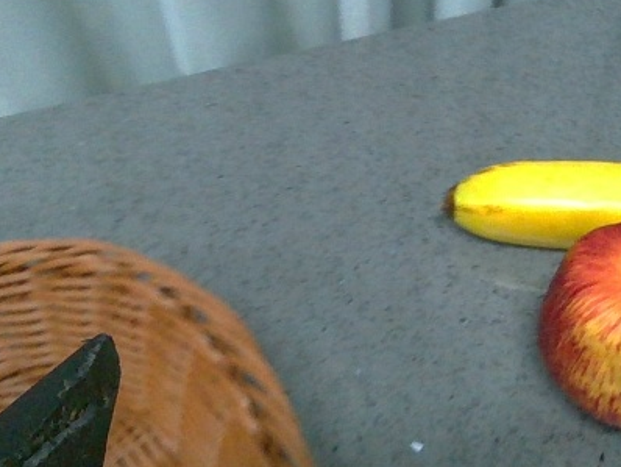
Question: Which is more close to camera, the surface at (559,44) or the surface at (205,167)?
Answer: The surface at (205,167).

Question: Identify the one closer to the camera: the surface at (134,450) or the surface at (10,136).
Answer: The surface at (134,450).

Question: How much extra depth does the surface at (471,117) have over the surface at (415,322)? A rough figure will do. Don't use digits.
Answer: Ten centimetres.

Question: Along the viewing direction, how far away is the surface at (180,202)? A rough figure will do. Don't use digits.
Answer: Thirty-five centimetres.

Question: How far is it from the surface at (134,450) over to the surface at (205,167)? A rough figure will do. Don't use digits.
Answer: Eighteen centimetres.

